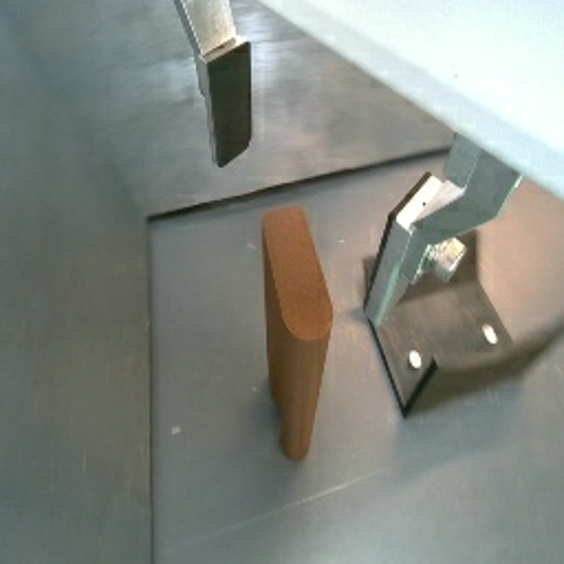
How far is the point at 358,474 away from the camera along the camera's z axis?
0.883ft

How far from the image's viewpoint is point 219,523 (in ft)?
0.83

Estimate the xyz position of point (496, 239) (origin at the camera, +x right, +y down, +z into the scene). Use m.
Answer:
(0.243, -0.037, 0.376)

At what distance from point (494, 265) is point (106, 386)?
0.38 m

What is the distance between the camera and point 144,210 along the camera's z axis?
1.246 ft

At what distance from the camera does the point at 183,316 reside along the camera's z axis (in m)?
0.34

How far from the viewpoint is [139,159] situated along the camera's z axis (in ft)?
1.22

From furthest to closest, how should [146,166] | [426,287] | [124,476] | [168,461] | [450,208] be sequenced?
[146,166], [426,287], [168,461], [124,476], [450,208]

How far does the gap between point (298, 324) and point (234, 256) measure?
220 mm

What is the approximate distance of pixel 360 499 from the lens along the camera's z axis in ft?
0.86

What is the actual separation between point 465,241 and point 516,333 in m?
0.08

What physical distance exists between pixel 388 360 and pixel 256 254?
0.508 ft

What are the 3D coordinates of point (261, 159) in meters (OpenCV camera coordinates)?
(-0.017, -0.107, 0.394)

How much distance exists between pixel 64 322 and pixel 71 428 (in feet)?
0.20

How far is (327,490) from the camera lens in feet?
0.87

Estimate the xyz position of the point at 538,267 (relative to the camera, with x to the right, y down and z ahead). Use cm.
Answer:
(27.6, -1.3, 35.9)

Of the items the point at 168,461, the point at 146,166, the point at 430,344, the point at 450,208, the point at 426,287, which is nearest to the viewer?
the point at 450,208

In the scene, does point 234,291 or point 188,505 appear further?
point 234,291

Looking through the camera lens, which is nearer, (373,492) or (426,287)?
(373,492)

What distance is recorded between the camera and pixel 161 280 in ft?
1.16

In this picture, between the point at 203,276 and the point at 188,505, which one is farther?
the point at 203,276

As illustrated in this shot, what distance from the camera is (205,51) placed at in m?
0.14

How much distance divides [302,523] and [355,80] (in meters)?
0.35
